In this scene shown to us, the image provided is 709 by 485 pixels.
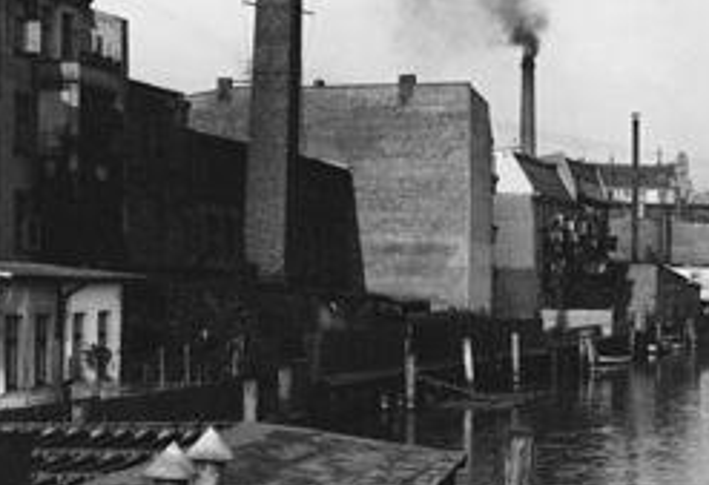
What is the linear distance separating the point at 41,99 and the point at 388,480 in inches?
1438

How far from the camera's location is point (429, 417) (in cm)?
5860

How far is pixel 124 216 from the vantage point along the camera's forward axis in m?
58.4

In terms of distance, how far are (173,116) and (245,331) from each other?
12.7m

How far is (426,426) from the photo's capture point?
55168 mm

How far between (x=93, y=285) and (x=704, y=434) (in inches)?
881

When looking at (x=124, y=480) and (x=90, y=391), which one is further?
(x=90, y=391)

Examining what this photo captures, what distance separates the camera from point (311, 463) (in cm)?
1909

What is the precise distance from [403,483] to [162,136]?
44354 mm

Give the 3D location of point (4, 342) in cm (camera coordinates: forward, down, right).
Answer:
(3993, 226, -786)

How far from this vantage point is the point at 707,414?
65.3m

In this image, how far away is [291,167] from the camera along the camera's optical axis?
5620 centimetres

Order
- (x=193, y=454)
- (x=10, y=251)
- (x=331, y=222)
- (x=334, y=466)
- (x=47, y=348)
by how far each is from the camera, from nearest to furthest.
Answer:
(x=193, y=454) < (x=334, y=466) < (x=47, y=348) < (x=10, y=251) < (x=331, y=222)

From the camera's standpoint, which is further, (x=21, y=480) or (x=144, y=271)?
(x=144, y=271)

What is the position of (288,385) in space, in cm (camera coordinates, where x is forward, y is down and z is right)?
(4655, 385, -174)

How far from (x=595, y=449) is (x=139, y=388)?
569 inches

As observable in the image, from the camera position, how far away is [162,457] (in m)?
10.4

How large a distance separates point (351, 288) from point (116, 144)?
25.7 m

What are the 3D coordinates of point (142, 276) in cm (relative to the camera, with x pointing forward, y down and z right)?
(4749, 93, -572)

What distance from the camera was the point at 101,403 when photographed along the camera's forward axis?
31.1 metres

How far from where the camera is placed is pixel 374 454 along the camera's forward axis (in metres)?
20.5

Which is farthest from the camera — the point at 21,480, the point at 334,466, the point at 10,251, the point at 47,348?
the point at 10,251
